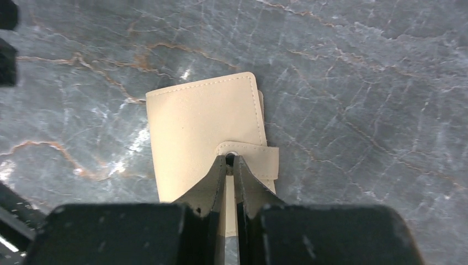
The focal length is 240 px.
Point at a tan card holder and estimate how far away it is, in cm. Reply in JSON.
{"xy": [205, 112], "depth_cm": 16.5}
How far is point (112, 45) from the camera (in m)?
0.167
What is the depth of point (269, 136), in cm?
16.9
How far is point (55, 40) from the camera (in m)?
0.167
